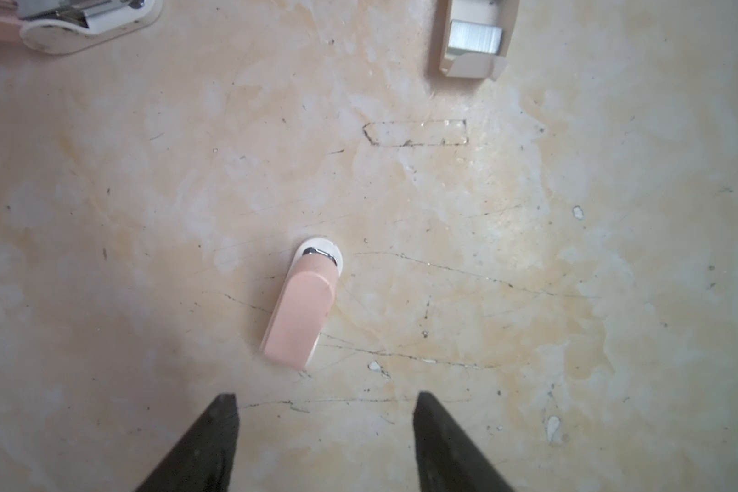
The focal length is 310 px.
(1) gripper right or left of the staples?
Solution: left
(2) Which 3D move takes the open brown cardboard tray located at <472, 68> to the staples located at <476, 36>, stated as camera left/right, up/down and forward/back distances?
Solution: 0.6 centimeters to the right, then 2.0 centimeters up, then 0.9 centimeters forward
